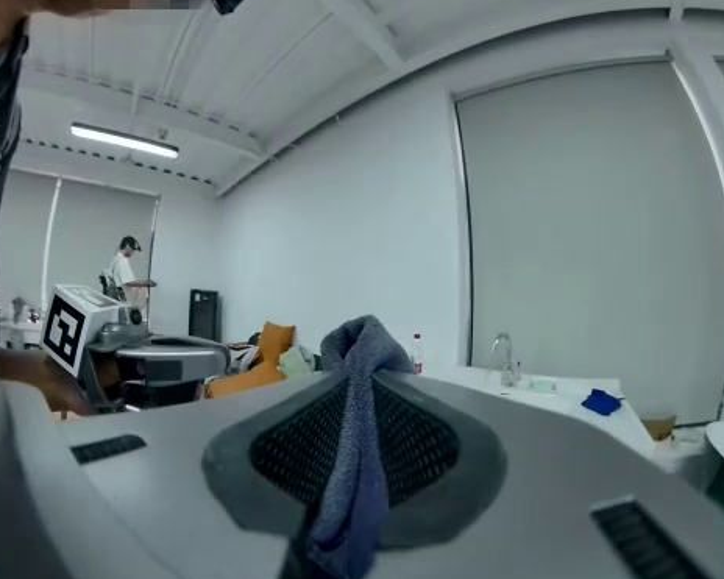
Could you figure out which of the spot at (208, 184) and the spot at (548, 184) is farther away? The spot at (208, 184)
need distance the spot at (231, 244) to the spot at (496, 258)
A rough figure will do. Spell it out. Three hundred thirty-one centimetres
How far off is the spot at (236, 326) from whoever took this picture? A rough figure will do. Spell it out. Two hundred ninety-five centimetres
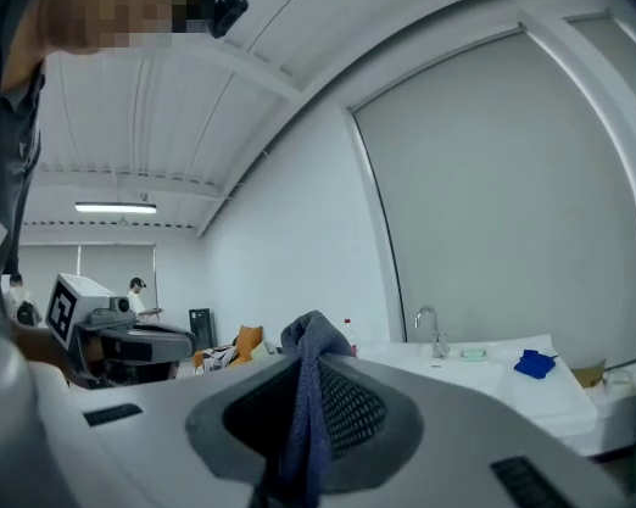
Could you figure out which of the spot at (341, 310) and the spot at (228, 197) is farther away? The spot at (228, 197)
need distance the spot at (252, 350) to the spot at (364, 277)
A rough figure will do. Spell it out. One hundred thirty-three centimetres
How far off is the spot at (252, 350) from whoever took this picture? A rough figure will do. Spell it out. One hundred sixty centimetres
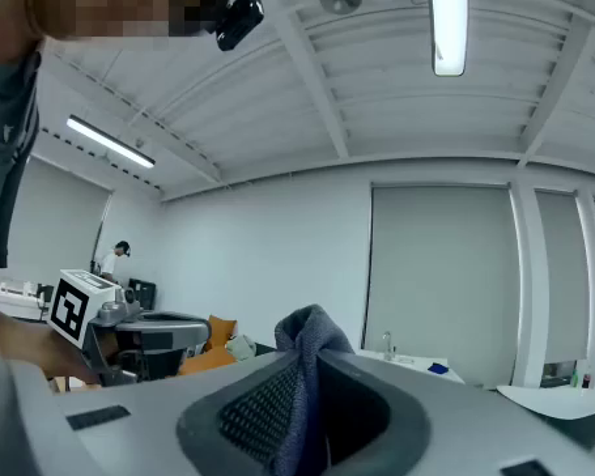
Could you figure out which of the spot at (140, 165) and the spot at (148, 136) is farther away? The spot at (140, 165)
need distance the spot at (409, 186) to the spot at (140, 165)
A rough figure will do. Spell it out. Three hundred ninety-four centimetres
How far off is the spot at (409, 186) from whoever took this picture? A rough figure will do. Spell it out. One hundred ninety-two centimetres
